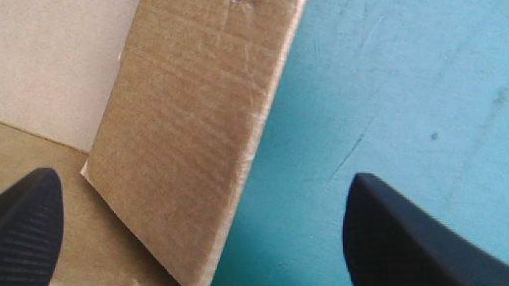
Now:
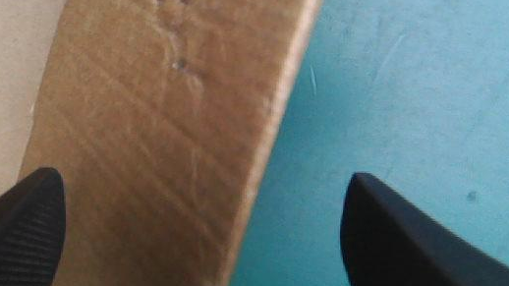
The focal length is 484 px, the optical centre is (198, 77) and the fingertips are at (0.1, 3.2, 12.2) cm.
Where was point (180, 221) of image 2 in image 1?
[237, 87]
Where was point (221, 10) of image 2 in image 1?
out of view
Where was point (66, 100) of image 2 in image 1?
[149, 43]
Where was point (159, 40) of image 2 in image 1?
out of view
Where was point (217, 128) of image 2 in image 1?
[262, 28]
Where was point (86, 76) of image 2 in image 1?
[166, 23]
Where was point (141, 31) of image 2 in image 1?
out of view
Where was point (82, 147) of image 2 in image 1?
[163, 68]
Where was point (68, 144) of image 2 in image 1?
[151, 70]
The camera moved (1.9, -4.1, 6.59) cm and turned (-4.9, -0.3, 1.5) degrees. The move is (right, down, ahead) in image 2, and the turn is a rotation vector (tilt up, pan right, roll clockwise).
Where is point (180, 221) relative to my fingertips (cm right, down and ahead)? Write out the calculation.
In image 1: (237, 87)
Lens distortion: small
Without the rotation = (237, 87) rotated by (4.9, 0.3, -1.5) degrees = (239, 45)
Shift in y = 45 − 221 = -176 px
Pixels from centre = 45 − 77 = -32 px
Depth = (focal length × move down − pixels from centre × move ahead) / shift = (484 × (-4.1) − (-32) × 6.59) / (-176) = (-1984.4 − (-210.88)) / (-176) = -1773.52 / (-176) = 10.1 cm
Right of the camera = (x − centre x) × depth / focal length = (180 − 198) × 10.1 / 484 = -0.4 cm
Down from the camera = (y − centre y) × depth / focal length = (221 − 77) × 10.1 / 484 = 3.0 cm
From the fingertips = (right, down, depth) − fingertips = (-0.4, 3.0, 10.1) − (0.1, 3.2, 12.2) = (-0.5, -0.2, -2.1) cm
Between the fingers? yes
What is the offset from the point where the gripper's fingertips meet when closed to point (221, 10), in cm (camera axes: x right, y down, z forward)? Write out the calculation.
In image 1: out of view, so can't triangulate
Estimated depth ≈ 10.3 cm
Right of the camera = (x − centre x) × depth / focal length = (221 − 198) × 10.3 / 484 = 0.5 cm
Down from the camera = (y − centre y) × depth / focal length = (10 − 77) × 10.3 / 484 = -1.4 cm
From the fingertips = (right, down, depth) − fingertips = (0.5, -1.4, 10.3) − (0.1, 3.2, 12.2) = (0.4, -4.6, -1.9) cm
Between the fingers? no
